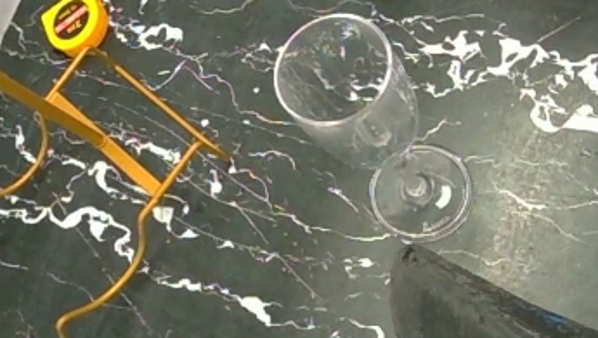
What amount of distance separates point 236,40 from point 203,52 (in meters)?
0.030

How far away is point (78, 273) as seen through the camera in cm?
59.6

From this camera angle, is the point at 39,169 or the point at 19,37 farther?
the point at 19,37

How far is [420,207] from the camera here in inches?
20.62

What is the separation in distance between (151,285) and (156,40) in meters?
0.212

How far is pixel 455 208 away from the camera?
0.516 metres

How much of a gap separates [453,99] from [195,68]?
210 millimetres

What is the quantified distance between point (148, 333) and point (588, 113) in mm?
340

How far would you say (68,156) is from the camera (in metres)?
0.634

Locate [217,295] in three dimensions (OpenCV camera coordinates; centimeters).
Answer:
(-6.1, 9.3, 55.2)

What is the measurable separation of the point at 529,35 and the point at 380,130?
22.9cm

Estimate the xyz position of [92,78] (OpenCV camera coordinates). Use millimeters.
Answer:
(-185, -81, 651)

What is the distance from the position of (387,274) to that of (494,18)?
194 millimetres

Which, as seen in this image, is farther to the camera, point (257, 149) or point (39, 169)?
point (39, 169)

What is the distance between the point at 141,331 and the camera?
1.847 feet

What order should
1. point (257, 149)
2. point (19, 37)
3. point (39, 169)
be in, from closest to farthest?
1. point (257, 149)
2. point (39, 169)
3. point (19, 37)

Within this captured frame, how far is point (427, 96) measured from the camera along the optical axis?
0.546 meters

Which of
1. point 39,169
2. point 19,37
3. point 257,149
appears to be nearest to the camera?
point 257,149

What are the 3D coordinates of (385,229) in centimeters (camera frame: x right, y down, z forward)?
(5.7, 4.1, 52.7)

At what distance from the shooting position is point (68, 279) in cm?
59.8

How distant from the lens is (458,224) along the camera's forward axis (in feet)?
1.681

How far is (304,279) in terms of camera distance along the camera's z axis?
535mm
